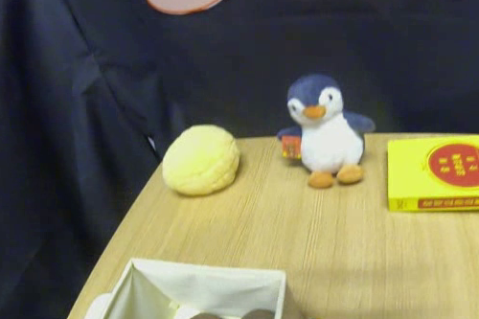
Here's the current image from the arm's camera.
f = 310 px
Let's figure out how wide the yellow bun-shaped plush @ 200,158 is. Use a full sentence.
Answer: The yellow bun-shaped plush @ 200,158 measures 16.7 centimeters across.
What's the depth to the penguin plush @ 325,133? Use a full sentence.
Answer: The camera is separated from the penguin plush @ 325,133 by 54.9 centimeters.
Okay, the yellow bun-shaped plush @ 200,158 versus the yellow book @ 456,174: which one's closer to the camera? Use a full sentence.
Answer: When the yellow bun-shaped plush @ 200,158 and the yellow book @ 456,174 are compared by distance to the camera, the closer is the yellow book.
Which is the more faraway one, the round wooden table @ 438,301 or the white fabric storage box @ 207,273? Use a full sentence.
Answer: Of the round wooden table @ 438,301 and the white fabric storage box @ 207,273, the more remote from the camera is the round wooden table.
